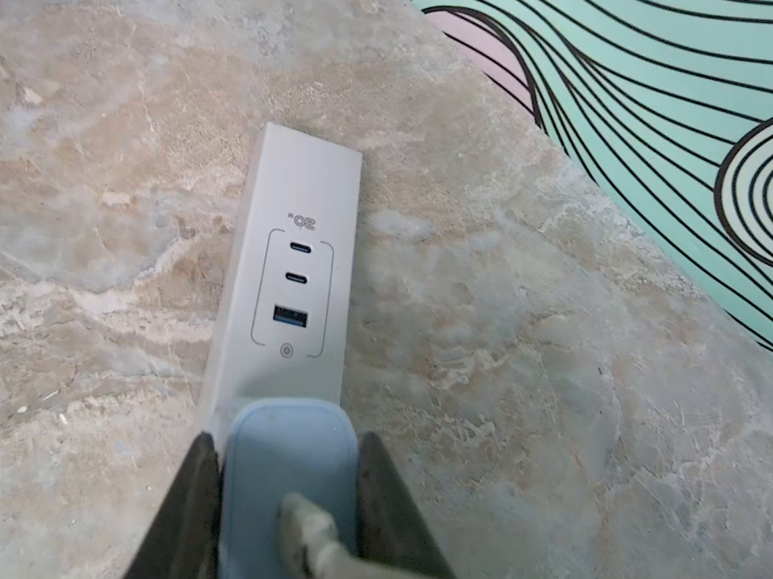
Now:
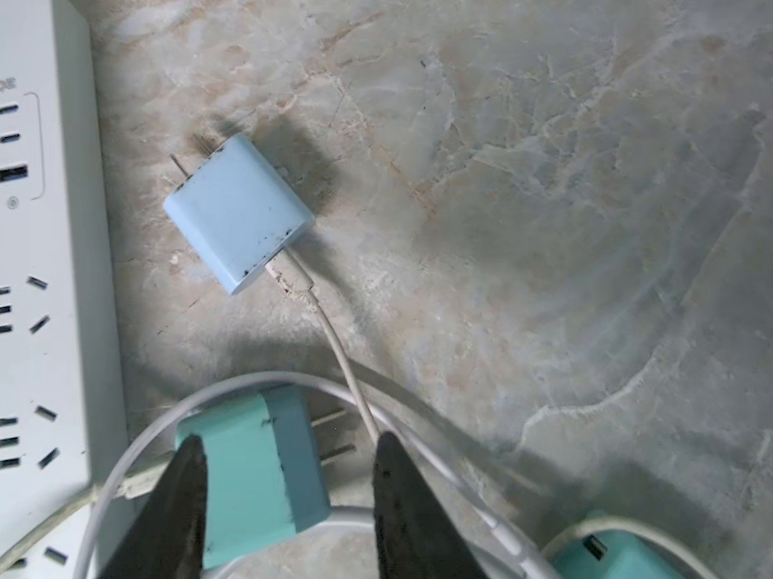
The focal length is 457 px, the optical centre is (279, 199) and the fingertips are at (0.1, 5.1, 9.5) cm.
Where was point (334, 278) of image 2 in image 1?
[526, 563]
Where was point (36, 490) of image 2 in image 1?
out of view
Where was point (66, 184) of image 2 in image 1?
[343, 355]
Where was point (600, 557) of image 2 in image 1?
out of view
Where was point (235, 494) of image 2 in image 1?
out of view
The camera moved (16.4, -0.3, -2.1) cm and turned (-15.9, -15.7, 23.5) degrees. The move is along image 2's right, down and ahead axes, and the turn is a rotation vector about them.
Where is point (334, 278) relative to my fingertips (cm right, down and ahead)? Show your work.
In image 1: (526, 563)
Lens distortion: small
With the camera's turn undone = (526, 563) rotated by (15.9, 15.7, -23.5) degrees = (785, 295)
Parallax in x = 785 - 334 = 451 px
Pixels from centre = 785 - 279 = 506 px
Depth = (focal length × move right - pixels from centre × move ahead) / parallax = (457 × 16.4 - 506 × (-2.1)) / 451 = (7494.8 - (-1062.6)) / 451 = 8557.4 / 451 = 19.0 cm
Right of the camera ≈ 2.3 cm
Down from the camera ≈ 3.1 cm
Offset = (right, down, depth) - fingertips = (2.3, 3.1, 19.0) - (0.1, 5.1, 9.5) = (2.2, -2.0, 9.5) cm
Between the fingers? no
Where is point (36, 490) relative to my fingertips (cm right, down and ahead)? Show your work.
In image 1: out of view, so can't triangulate
Depth ≈ 16.0 cm
Right of the camera ≈ -8.6 cm
Down from the camera ≈ 9.6 cm
Offset = (right, down, depth) - fingertips = (-8.6, 9.6, 16.0) - (0.1, 5.1, 9.5) = (-8.7, 4.5, 6.5) cm
Between the fingers? no
